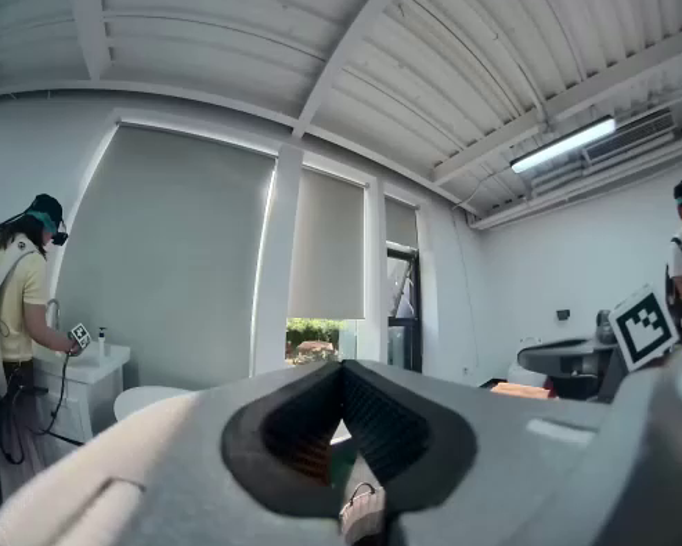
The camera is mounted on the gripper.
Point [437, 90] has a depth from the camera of 130 cm.
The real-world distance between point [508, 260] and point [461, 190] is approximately 138 cm.
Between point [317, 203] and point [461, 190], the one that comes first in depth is point [317, 203].
